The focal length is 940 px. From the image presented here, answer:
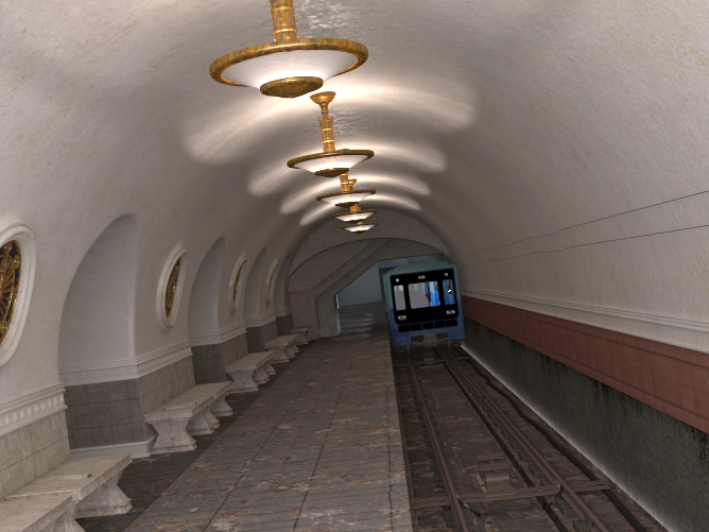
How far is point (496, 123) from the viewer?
34.0ft

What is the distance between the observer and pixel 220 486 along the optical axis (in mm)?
9163

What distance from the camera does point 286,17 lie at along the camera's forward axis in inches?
231

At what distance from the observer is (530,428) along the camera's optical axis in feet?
53.0

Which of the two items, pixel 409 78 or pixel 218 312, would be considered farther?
pixel 218 312

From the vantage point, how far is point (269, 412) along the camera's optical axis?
14.3m

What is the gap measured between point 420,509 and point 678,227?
550 cm

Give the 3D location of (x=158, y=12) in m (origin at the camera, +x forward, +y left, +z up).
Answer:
(6.43, 1.34, 1.74)

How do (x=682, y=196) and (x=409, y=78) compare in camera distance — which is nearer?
(x=682, y=196)

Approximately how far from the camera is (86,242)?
9052 mm

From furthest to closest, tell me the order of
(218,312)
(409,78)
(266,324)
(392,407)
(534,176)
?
1. (266,324)
2. (218,312)
3. (392,407)
4. (534,176)
5. (409,78)

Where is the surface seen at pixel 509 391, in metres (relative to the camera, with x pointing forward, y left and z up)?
(20.69, -3.39, -2.74)

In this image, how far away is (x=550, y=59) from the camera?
7230 millimetres

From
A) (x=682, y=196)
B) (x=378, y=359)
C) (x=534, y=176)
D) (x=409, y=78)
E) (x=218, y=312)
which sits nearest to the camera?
(x=682, y=196)

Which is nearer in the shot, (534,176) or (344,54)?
(344,54)

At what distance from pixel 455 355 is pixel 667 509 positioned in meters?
21.6

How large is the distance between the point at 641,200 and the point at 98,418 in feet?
23.0

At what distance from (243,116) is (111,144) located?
2.60 metres

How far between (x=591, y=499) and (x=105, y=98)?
729 cm

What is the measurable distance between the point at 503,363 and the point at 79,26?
17.2m

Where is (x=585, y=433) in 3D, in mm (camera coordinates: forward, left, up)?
(13221, -3211, -2338)

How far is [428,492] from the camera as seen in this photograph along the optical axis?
12.4 meters

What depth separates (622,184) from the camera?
8.31 meters
